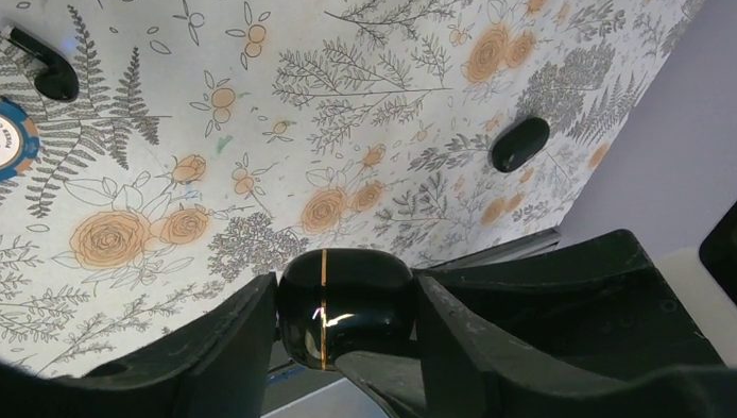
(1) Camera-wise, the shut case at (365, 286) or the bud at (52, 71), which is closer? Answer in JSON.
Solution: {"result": "shut case"}
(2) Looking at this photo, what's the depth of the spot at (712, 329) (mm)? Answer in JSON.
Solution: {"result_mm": 160}
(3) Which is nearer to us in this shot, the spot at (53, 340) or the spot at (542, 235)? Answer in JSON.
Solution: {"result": "spot at (53, 340)"}
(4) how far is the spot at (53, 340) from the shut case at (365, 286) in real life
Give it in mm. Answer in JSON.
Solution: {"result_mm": 225}
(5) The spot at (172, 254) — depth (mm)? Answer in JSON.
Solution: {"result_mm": 275}
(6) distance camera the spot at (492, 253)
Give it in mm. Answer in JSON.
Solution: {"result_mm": 602}
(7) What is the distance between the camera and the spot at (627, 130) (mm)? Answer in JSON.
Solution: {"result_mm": 646}
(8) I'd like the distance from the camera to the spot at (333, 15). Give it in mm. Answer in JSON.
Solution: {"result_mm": 250}
